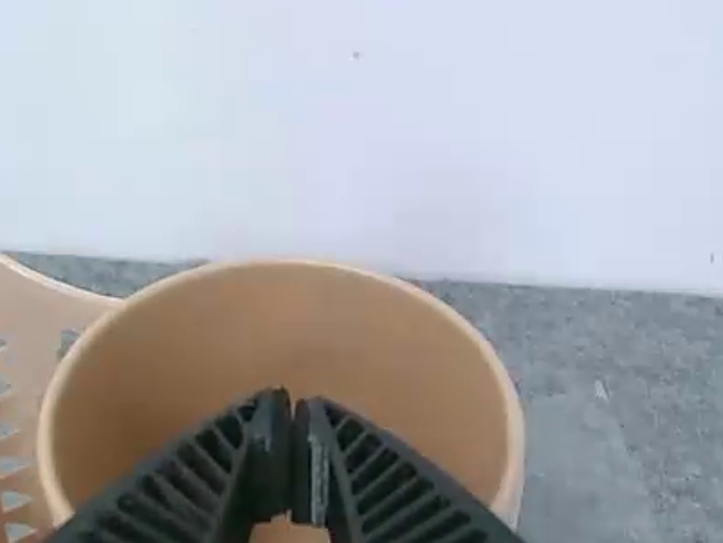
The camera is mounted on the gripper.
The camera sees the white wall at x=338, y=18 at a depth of forty-one centimetres.
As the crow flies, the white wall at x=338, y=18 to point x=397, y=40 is three centimetres.
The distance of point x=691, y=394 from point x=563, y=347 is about seven centimetres.
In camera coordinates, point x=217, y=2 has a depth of forty centimetres.
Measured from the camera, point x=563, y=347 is forty-seven centimetres away.
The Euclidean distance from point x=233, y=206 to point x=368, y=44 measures thirteen centimetres.
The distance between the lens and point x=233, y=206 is forty-nine centimetres.
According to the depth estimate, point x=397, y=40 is forty-two centimetres from the camera.
